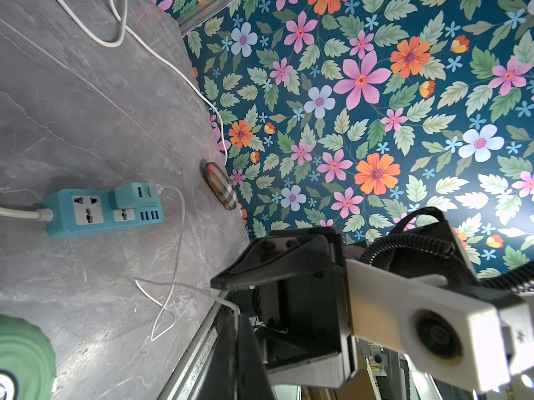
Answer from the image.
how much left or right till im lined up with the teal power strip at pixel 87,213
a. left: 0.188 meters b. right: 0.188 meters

a. left: 0.188 meters

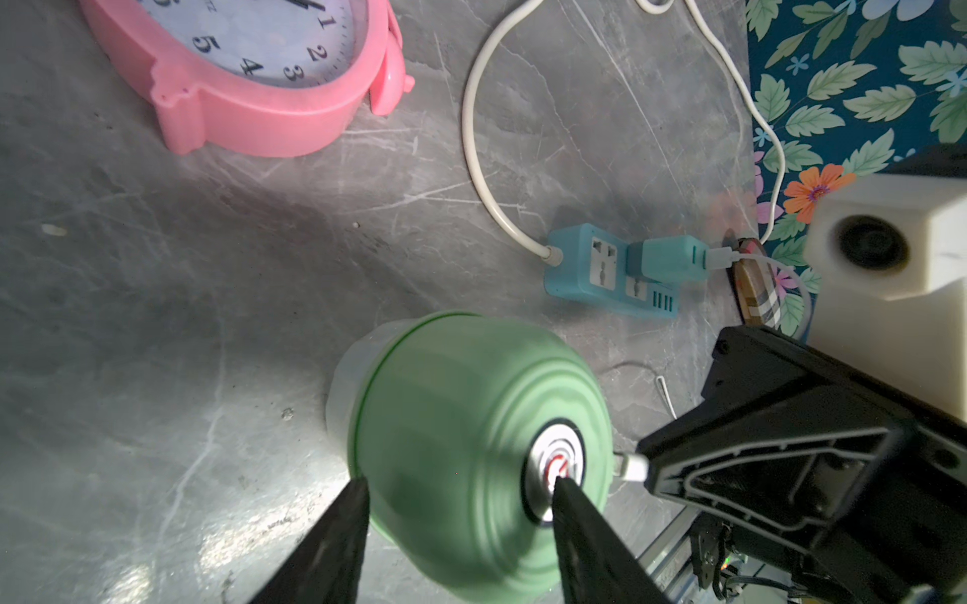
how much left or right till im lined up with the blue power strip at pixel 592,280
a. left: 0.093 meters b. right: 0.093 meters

b. right: 0.093 meters

